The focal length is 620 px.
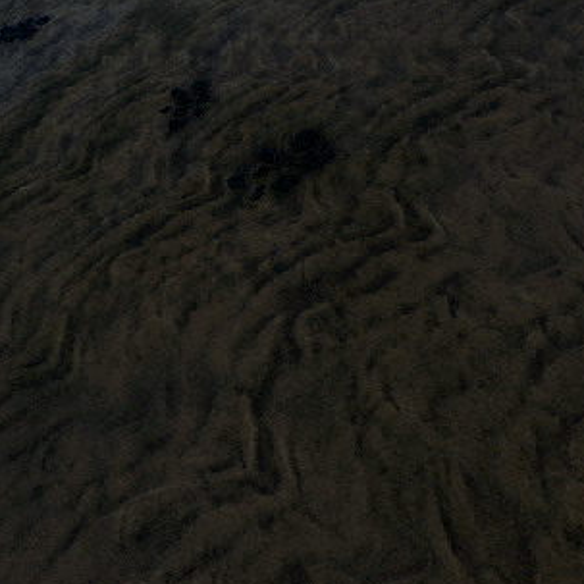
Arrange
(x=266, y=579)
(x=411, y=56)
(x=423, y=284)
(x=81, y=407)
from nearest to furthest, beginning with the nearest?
(x=266, y=579), (x=423, y=284), (x=81, y=407), (x=411, y=56)

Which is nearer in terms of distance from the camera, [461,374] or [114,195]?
[461,374]

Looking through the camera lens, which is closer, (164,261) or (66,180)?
(164,261)

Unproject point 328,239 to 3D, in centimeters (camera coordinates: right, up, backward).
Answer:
(19, 29, -330)

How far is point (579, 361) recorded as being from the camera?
2.39 metres

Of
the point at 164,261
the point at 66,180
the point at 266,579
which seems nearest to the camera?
the point at 266,579

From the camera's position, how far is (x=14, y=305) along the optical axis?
379cm

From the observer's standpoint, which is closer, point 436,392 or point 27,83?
point 436,392

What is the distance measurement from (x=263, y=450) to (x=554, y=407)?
1128 millimetres

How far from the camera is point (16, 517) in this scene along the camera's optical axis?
2.75 metres

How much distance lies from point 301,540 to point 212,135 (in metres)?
3.00

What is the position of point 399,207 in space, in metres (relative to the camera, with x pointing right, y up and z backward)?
(0.57, 0.46, -3.25)

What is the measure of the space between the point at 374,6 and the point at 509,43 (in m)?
1.36

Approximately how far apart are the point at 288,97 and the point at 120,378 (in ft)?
7.86

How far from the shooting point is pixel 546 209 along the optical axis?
293cm

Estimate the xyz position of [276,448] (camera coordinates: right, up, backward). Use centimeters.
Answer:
(-7, -62, -256)

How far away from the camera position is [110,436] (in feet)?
9.46

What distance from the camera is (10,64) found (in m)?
6.87

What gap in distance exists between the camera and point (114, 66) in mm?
5856

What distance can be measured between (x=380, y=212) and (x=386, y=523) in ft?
5.27

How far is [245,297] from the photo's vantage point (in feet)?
10.5

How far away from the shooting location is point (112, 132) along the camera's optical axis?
4954 mm

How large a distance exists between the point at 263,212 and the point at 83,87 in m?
3.20
